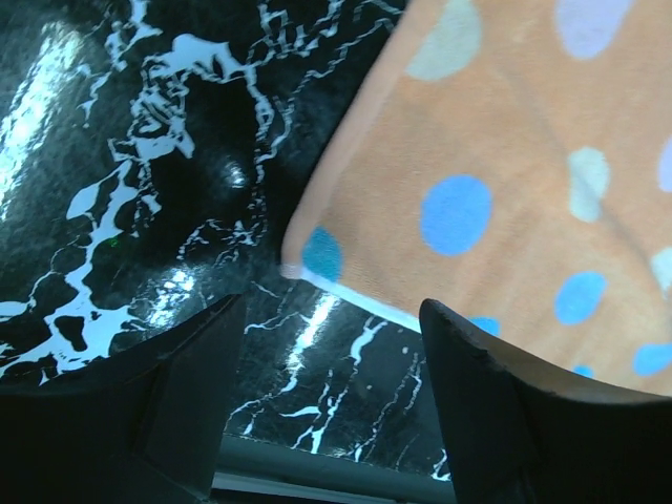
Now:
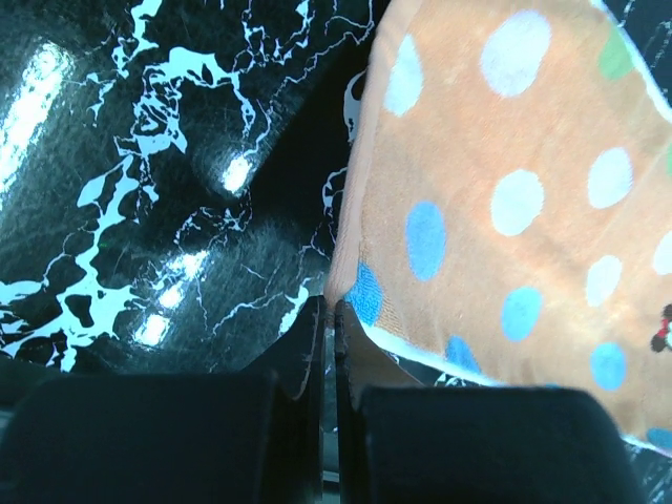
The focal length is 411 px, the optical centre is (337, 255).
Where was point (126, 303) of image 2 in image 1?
[123, 325]
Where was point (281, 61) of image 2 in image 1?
[305, 52]
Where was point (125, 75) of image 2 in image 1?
[121, 67]
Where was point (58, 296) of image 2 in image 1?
[46, 318]
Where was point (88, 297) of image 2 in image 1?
[81, 319]
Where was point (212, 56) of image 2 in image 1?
[225, 45]
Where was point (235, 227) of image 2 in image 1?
[247, 241]
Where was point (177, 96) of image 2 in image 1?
[183, 92]
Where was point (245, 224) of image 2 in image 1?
[258, 237]
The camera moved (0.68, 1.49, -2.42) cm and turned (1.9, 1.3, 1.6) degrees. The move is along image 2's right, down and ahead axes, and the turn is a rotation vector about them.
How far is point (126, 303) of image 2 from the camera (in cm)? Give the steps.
In image 1: (123, 325)
Lens distortion: small
Without the rotation = (123, 325) rotated by (-1.9, -1.3, -1.6) degrees = (112, 346)
Disparity in y = 346 − 303 = 43 px
Pixels from centre = 346 − 255 = 91 px
Depth = (focal length × move down − pixels from centre × move ahead) / disparity = (411 × 1.49 − 91 × (-2.42)) / 43 = (612.39 − (-220.22)) / 43 = 832.61 / 43 = 19.4 cm
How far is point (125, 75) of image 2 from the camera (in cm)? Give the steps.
In image 1: (121, 67)
Lens distortion: small
Without the rotation = (121, 67) rotated by (-1.9, -1.3, -1.6) degrees = (107, 87)
Disparity in x = 107 − 125 = -18 px
Pixels from centre = 107 − 337 = -230 px
Depth = (focal length × move right − pixels from centre × move ahead) / disparity = (411 × 0.68 − (-230) × (-2.42)) / (-18) = (279.48 − 556.6) / (-18) = -277.12 / (-18) = 15.4 cm
